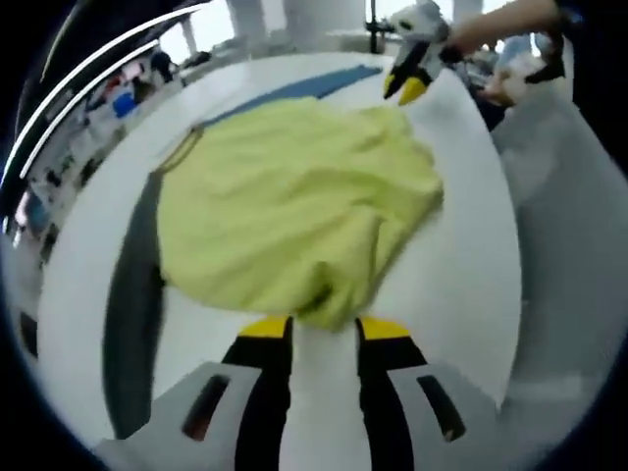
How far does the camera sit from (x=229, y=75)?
0.602 metres

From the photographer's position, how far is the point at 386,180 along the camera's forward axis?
16.3 cm

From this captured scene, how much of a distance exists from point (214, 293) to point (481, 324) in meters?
0.210

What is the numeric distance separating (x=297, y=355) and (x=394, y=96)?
40.7 cm

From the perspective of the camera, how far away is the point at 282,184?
0.651ft

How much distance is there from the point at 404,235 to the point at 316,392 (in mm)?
133

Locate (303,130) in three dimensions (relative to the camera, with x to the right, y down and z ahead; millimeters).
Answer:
(-24, -132, 251)

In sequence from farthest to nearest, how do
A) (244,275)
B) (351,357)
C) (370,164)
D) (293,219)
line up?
(370,164), (293,219), (244,275), (351,357)

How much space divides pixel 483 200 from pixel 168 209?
36.1cm

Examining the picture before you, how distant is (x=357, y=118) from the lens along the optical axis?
0.259 meters

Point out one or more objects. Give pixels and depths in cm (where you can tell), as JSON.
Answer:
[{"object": "grey seat", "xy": [568, 197]}, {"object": "white table", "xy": [461, 295], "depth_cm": 12.8}, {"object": "blue template strip", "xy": [304, 86], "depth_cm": 36.0}, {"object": "dark grey template strip", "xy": [133, 295]}, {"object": "yellow-green garment", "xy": [293, 197], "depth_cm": 18.8}]

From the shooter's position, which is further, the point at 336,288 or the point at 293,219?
the point at 293,219

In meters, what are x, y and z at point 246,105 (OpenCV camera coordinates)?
(-0.149, -0.248, 0.341)

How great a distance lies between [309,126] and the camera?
255 mm

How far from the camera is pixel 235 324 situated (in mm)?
137

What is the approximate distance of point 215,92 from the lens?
472 millimetres

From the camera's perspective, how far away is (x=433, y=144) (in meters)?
0.224

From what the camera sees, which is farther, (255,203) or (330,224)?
(255,203)
